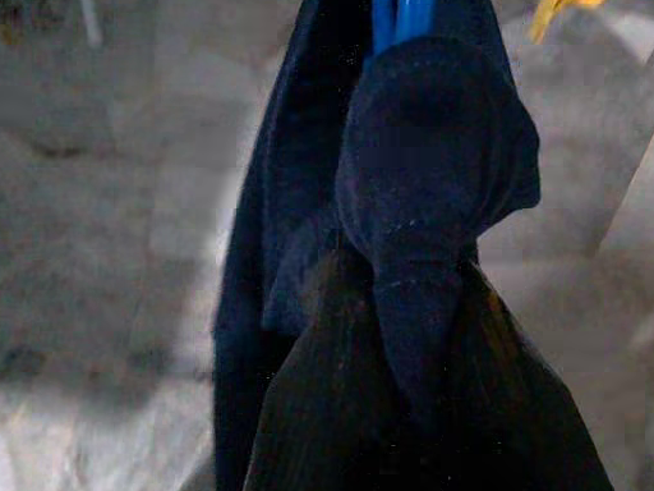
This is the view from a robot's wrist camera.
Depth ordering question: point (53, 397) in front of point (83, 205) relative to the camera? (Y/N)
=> Y
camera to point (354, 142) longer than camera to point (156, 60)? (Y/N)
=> N
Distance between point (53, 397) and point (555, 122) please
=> 0.846 m
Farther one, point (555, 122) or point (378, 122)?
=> Point (555, 122)
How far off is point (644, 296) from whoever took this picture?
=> 0.719 m
